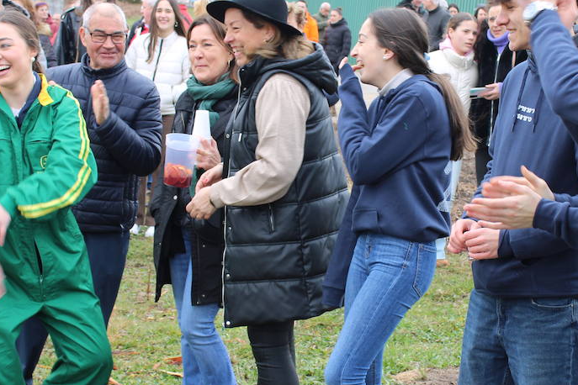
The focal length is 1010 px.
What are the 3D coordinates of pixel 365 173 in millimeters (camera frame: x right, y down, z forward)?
(298, -73, 3927)

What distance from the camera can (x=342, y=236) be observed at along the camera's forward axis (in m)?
4.07

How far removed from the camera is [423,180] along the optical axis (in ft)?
13.0

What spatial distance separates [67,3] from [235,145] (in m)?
28.3

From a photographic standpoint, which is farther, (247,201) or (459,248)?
(247,201)

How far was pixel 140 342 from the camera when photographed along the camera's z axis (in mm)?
6779

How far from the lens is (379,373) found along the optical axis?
412cm

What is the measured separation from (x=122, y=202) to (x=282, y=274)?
1223mm

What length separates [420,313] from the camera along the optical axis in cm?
766

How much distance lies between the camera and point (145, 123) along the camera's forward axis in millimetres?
5196

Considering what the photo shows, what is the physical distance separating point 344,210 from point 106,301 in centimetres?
149

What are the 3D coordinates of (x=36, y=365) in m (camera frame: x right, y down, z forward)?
(-1.39, 0.95, 5.66)

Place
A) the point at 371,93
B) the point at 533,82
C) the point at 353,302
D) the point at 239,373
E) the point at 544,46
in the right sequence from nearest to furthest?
1. the point at 544,46
2. the point at 533,82
3. the point at 353,302
4. the point at 239,373
5. the point at 371,93

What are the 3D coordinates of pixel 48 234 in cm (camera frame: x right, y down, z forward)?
(-101, 18, 434)

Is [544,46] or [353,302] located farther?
[353,302]

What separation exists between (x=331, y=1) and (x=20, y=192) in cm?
2874

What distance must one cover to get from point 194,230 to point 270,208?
560 mm

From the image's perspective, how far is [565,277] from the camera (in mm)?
3212

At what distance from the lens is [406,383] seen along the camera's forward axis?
20.0ft

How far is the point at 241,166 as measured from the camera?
4.26 m

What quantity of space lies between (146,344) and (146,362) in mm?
380

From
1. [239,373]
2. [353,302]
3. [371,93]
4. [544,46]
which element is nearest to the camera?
[544,46]

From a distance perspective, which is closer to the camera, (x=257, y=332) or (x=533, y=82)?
(x=533, y=82)
